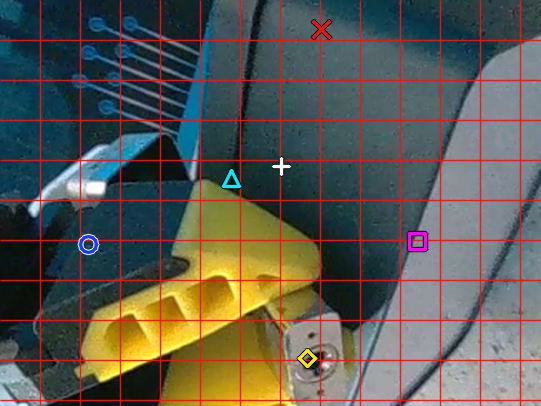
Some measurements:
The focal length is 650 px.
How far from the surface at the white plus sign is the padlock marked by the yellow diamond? about 5.3 cm
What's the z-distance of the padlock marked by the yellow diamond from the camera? about 16.1 cm
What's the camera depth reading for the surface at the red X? about 16.2 cm
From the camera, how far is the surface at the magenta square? about 16.7 cm
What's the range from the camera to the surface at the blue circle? about 16.5 cm
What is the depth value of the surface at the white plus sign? about 18.1 cm
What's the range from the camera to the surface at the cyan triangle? about 19.3 cm
